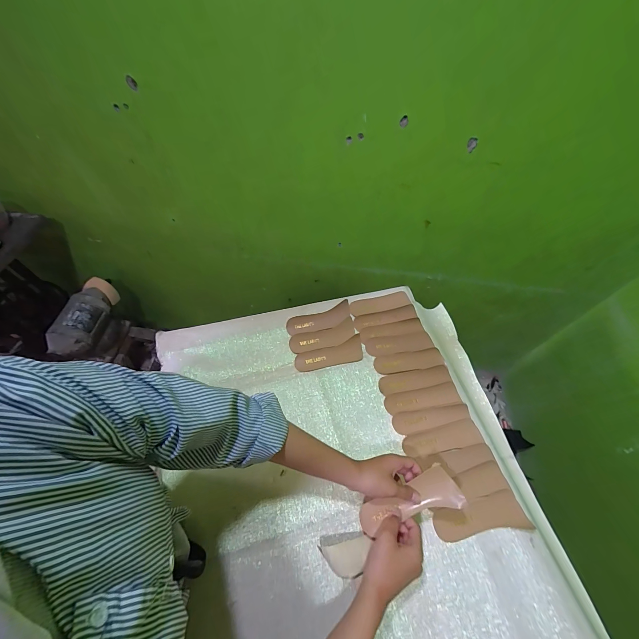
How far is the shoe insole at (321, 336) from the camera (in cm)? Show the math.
Endpoints: (290, 349), (354, 327)
True span ≈ 15.4 cm
Apparent span = √((354 - 290)² + (349 - 327)²) = 68 px
Focal length ≈ 280 px
Distance = focal length × true span / apparent span = 280 × 15.4 / 68 = 63.4 cm
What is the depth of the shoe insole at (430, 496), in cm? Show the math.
Endpoints: (359, 516), (456, 484)
True span ≈ 15.5 cm
Apparent span = √((456 - 359)² + (516 - 484)²) = 102 px
Distance = focal length × true span / apparent span = 280 × 15.5 / 102 = 42.5 cm
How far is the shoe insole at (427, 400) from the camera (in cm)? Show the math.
Endpoints: (384, 405), (457, 392)
True span ≈ 15.0 cm
Apparent span = √((457 - 384)² + (405 - 392)²) = 74 px
Distance = focal length × true span / apparent span = 280 × 15.0 / 74 = 56.8 cm
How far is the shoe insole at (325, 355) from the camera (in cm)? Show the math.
Endpoints: (295, 368), (361, 345)
True span ≈ 15.4 cm
Apparent span = √((361 - 295)² + (368 - 345)²) = 70 px
Distance = focal length × true span / apparent span = 280 × 15.4 / 70 = 61.6 cm
